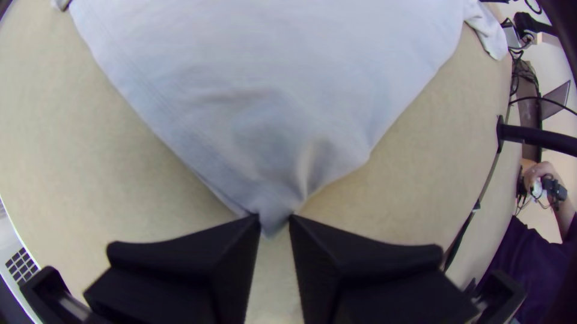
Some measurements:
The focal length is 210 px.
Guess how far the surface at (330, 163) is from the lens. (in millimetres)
About 123 millimetres.
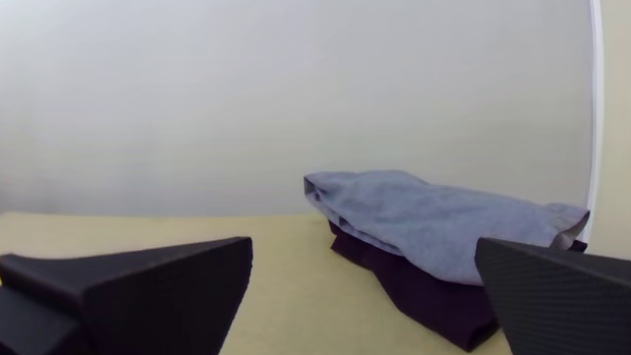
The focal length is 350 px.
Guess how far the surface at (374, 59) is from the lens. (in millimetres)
About 591 millimetres.
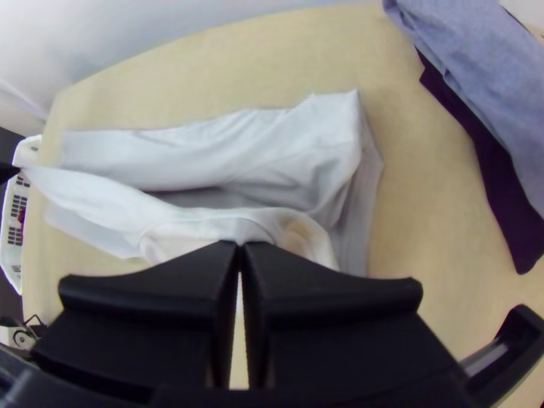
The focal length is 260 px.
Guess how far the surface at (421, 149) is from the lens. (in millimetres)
About 225 millimetres.
